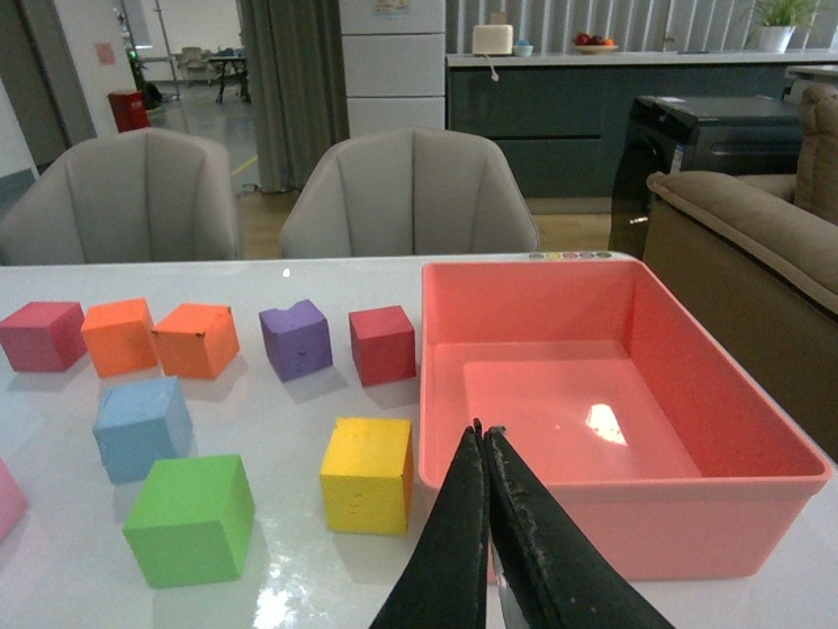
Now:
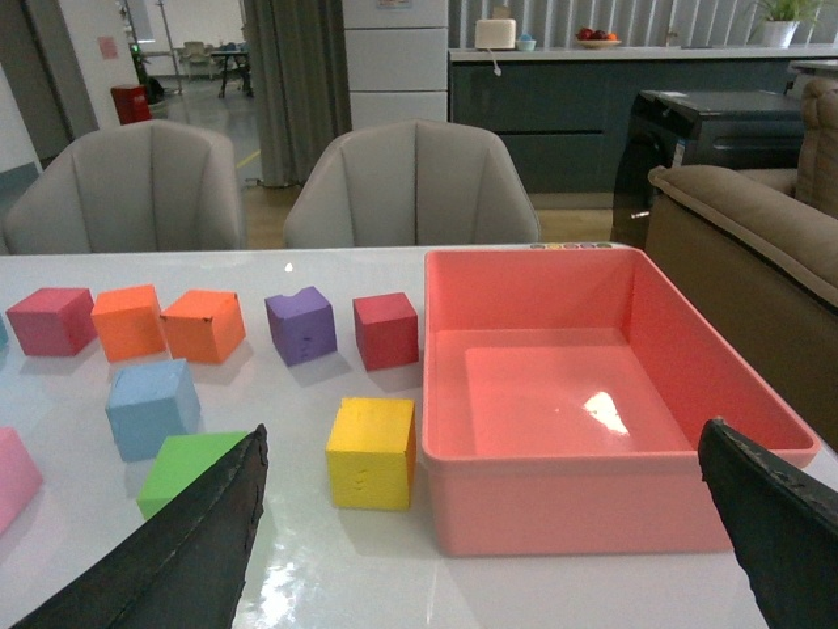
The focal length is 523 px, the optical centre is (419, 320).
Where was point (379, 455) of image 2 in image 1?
[374, 479]
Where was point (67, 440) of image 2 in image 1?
[54, 461]
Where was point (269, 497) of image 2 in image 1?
[262, 521]
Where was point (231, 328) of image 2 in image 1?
[224, 342]
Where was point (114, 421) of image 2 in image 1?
[102, 442]
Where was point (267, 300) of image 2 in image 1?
[261, 314]
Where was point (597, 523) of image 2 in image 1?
[601, 550]
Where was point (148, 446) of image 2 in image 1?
[137, 467]
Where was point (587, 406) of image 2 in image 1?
[588, 423]
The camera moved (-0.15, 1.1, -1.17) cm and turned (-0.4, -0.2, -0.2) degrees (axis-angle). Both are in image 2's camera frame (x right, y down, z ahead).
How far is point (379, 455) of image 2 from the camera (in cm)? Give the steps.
Same point in image 1: (374, 479)
Lens distortion: small
With the camera's turn undone = (374, 479) rotated by (0.4, 0.2, 0.2) degrees = (375, 475)
Parallax in y = 475 - 455 = 20 px
Pixels from centre = 475 - 320 = 155 px
Depth = (focal length × move down - pixels from centre × move ahead) / parallax = (523 × 1.1 - 155 × (-1.17)) / 20 = (575.3 - (-181.35)) / 20 = 756.65 / 20 = 37.8 cm
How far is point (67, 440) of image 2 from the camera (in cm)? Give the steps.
Same point in image 1: (54, 461)
Lens distortion: small
With the camera's turn undone = (54, 461) rotated by (0.4, 0.2, 0.2) degrees = (57, 455)
Parallax in y = 455 - 440 = 15 px
Pixels from centre = 455 - 320 = 135 px
Depth = (focal length × move down - pixels from centre × move ahead) / parallax = (523 × 1.1 - 135 × (-1.17)) / 15 = (575.3 - (-157.95)) / 15 = 733.25 / 15 = 48.9 cm
